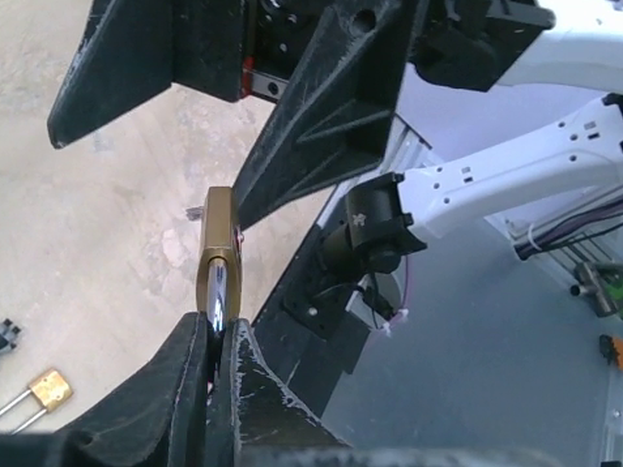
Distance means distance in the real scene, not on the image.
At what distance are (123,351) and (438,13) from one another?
1.287ft

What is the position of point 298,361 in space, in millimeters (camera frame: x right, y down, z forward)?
(-15, 137, 601)

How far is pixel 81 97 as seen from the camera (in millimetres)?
216

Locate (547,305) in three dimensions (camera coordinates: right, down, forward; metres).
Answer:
(0.351, 0.109, 0.883)

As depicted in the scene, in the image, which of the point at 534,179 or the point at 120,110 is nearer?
the point at 120,110

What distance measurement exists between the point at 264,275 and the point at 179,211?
11.9cm

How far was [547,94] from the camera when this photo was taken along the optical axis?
0.762m

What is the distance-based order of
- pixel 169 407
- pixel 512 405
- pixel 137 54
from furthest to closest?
pixel 512 405
pixel 137 54
pixel 169 407

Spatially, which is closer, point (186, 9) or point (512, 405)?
point (186, 9)

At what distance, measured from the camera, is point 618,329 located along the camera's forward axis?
945 millimetres

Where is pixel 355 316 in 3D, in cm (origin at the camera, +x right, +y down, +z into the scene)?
(5.0, 9.8, 67.0)

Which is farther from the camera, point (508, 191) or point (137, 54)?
point (508, 191)

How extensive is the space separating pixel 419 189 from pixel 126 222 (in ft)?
0.979

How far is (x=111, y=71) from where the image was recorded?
0.742ft

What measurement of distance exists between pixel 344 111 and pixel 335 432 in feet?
1.506

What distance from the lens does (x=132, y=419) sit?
7.7cm

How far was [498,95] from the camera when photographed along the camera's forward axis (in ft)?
2.600

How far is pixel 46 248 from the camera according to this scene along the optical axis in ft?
1.668

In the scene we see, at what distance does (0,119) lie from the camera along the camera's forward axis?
0.534 m

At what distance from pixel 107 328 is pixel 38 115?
238mm

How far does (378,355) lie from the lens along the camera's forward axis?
2.193ft

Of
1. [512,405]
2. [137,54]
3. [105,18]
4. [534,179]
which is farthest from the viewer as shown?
[512,405]

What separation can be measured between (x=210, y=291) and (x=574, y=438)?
0.795 meters
